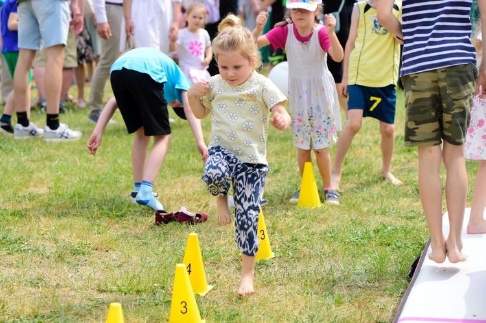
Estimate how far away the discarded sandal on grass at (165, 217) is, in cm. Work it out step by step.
Endpoints: (154, 218), (176, 218)
Real size ≈ 15.7 cm
Size in pixels = 176 − 154 = 22 px
Focal length ≈ 1330 px
Depth = focal length × real size ÷ size in pixels = 1330 × 15.7 ÷ 22 = 949.1 cm
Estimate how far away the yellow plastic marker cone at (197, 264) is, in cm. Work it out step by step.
Endpoints: (188, 234), (206, 293)
Real size ≈ 34.2 cm
Size in pixels = √((206 − 188)² + (293 − 234)²) = 62 px
Depth = focal length × real size ÷ size in pixels = 1330 × 34.2 ÷ 62 = 733.6 cm
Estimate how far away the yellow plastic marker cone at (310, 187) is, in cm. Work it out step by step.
Endpoints: (305, 162), (316, 207)
Real size ≈ 37.9 cm
Size in pixels = √((316 − 305)² + (207 − 162)²) = 46 px
Depth = focal length × real size ÷ size in pixels = 1330 × 37.9 ÷ 46 = 1095.8 cm
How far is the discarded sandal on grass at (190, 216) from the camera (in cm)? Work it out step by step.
Endpoints: (175, 212), (204, 221)
Real size ≈ 22.6 cm
Size in pixels = √((204 − 175)² + (221 − 212)²) = 30 px
Depth = focal length × real size ÷ size in pixels = 1330 × 22.6 ÷ 30 = 1001.9 cm
